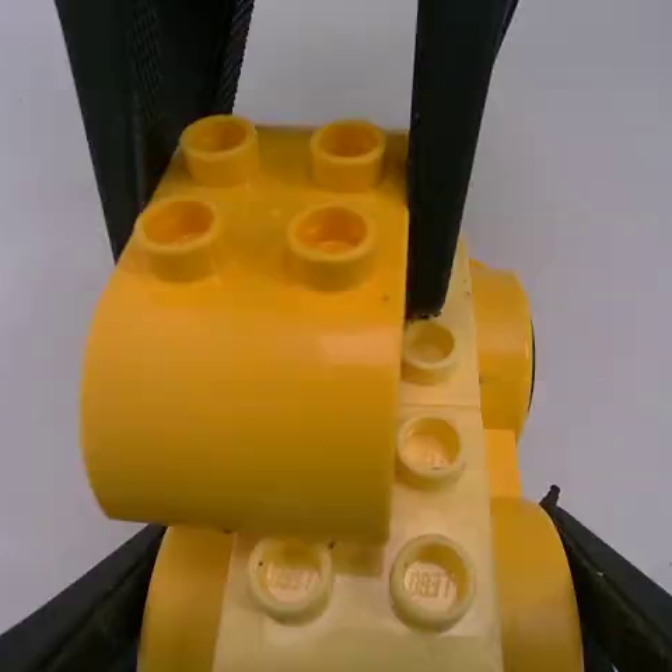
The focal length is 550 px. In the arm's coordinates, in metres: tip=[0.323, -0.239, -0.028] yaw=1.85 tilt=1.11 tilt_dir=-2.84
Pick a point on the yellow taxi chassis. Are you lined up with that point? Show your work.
Yellow taxi chassis: pixel (359, 636)
Going straight down, the gripper lands at: (359, 539)
Offset right in the picture: about 0.001 m
Offset up in the picture: about -0.020 m
Picture right, in the arm's axes = (cos(yaw), sin(yaw)) = (cos(1.85), sin(1.85)) = (-0.276, 0.961)
Picture up, in the arm's axes = (-sin(yaw), cos(yaw)) = (-0.961, -0.276)
Move = offset right * picture right + offset up * picture up = 0.001 * (-0.276, 0.961) + (-0.020) * (-0.961, -0.276) = (0.019, 0.006) m
Target = tip + move = (0.323, -0.239) + (0.019, 0.006) = (0.342, -0.233) m
Length of the move = sqrt(0.019^2 + 0.006^2) = 0.01992 m
Lined up (within 0.02 m)? 0.01992 < 0.02, so yes
